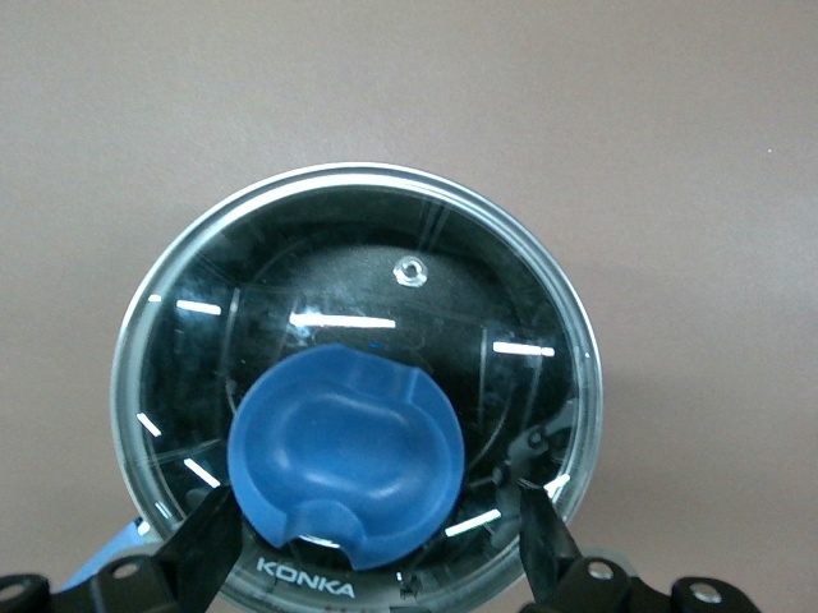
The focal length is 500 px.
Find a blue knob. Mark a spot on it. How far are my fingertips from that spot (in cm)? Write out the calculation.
Where the fingertips would meet: pixel (381, 499), depth ≈ 16.4 cm
Blue knob: pixel (344, 447), depth ≈ 13.2 cm
Forward = object depth - fingertip depth = 13.2 - 16.4 = -3.2 cm
Right of the fingertips ≈ -0.8 cm
Down from the fingertips ≈ -2.6 cm
Total distance = √(forward² + right² + down²) = √((-3.2)² + (-0.8)² + (-2.6)²) = 4.2 cm
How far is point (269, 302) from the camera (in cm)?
20.1
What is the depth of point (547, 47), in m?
0.251
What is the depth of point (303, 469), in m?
0.132
